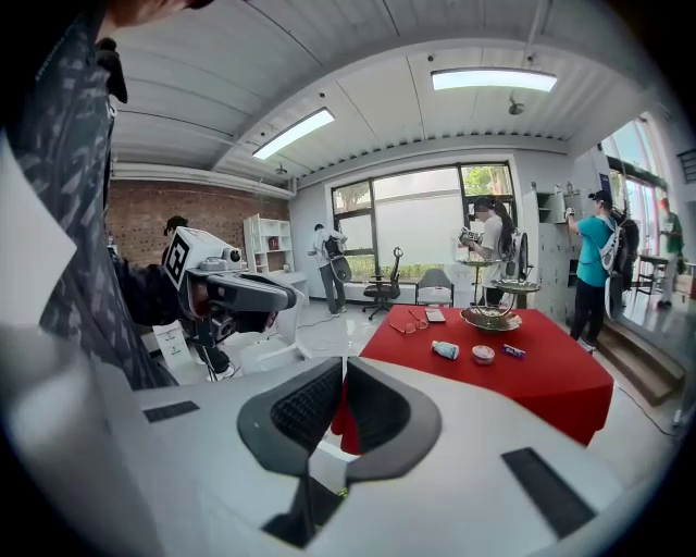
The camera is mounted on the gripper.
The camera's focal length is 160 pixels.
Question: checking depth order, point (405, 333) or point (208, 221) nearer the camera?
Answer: Point (405, 333).

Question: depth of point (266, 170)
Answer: ~281 cm.

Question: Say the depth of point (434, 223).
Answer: ~279 cm.

